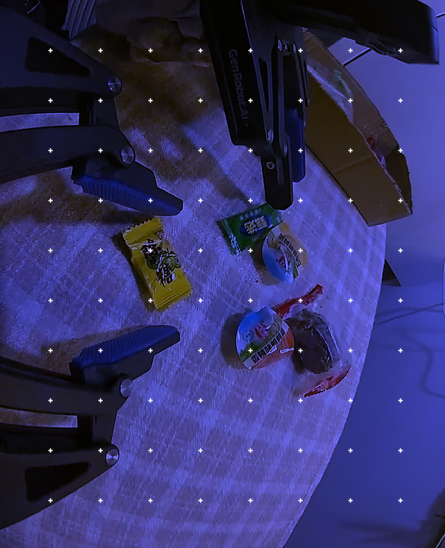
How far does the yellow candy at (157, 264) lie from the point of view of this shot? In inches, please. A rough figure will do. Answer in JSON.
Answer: {"result_in": 5}
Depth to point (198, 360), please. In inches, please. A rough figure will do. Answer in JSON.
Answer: {"result_in": 6}
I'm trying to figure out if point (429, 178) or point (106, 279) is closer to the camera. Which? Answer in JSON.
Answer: {"result": "point (106, 279)"}
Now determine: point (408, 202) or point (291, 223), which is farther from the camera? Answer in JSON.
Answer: {"result": "point (408, 202)"}
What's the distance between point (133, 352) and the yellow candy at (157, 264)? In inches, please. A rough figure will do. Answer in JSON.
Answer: {"result_in": 2}
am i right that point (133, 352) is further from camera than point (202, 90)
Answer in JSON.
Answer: {"result": false}
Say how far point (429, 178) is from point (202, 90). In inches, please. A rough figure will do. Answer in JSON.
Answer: {"result_in": 18}
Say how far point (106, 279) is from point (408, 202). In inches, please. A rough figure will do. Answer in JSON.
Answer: {"result_in": 13}
